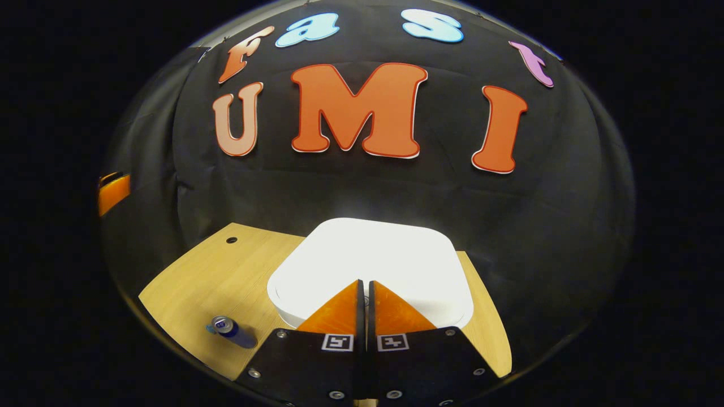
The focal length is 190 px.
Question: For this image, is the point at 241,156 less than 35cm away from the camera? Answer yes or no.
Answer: No

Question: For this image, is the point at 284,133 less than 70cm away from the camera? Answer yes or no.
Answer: Yes

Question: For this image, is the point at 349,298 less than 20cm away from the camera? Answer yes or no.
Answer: Yes

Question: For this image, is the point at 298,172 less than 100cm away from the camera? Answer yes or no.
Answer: Yes

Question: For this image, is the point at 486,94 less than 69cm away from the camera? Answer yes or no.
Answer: Yes

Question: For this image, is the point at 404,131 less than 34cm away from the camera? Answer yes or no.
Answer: No

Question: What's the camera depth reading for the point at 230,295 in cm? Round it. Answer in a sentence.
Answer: It's 36cm away.

